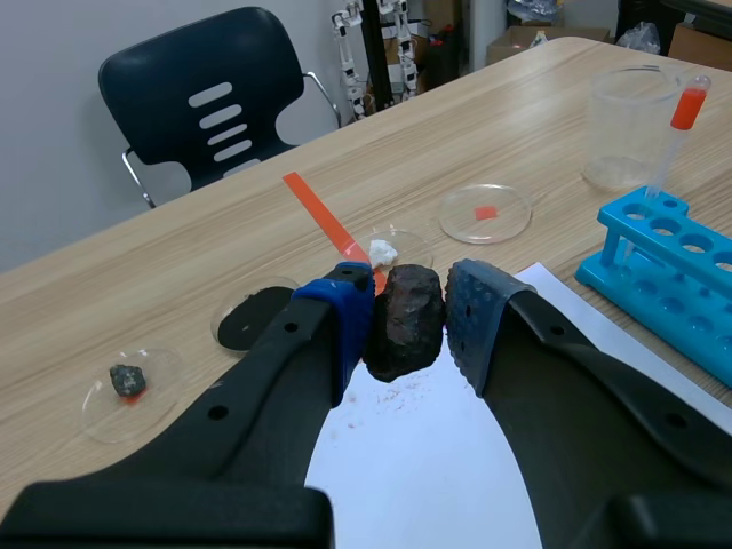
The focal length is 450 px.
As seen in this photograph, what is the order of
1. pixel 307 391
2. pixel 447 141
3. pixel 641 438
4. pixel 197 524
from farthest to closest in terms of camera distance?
pixel 447 141 → pixel 307 391 → pixel 641 438 → pixel 197 524

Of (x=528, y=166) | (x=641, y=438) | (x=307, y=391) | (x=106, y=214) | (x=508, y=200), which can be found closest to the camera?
(x=641, y=438)

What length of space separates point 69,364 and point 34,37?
1.150m

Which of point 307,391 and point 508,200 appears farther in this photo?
point 508,200

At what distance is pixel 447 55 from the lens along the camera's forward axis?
2.222 metres

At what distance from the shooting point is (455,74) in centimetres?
232.4

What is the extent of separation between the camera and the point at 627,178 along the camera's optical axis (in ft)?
1.412

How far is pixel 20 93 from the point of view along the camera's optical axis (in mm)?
1155

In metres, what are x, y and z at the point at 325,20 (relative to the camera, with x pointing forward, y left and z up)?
(1.777, 0.178, 1.048)

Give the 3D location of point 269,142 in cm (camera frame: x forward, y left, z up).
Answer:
(123.2, 27.7, 38.6)

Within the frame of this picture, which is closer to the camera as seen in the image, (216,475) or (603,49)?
(216,475)

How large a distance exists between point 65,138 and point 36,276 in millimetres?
948

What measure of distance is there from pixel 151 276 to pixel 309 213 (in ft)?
0.607

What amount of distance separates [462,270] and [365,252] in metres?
0.314

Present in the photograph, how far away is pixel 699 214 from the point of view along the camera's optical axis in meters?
0.397

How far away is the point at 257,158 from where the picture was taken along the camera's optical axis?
1238 millimetres

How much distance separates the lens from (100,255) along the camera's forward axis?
1.750 ft

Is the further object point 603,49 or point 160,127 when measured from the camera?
point 160,127

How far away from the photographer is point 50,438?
1.175 feet

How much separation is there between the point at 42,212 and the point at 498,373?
5.072ft

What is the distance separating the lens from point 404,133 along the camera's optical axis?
23.78 inches

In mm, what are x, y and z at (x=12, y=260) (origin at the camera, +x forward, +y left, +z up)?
(1268, 1021, 65)

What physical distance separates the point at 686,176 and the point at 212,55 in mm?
976
